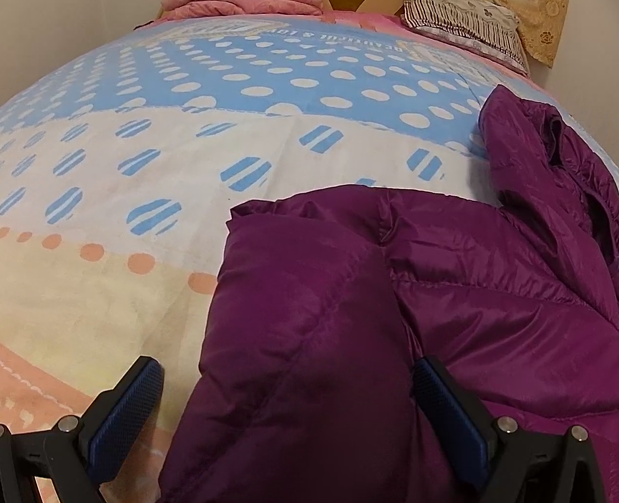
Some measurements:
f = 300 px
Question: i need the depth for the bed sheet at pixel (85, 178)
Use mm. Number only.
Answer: 154

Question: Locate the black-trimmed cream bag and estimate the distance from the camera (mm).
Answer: Not found.

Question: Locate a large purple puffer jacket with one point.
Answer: (454, 287)

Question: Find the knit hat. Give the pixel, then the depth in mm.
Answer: No knit hat in this image.

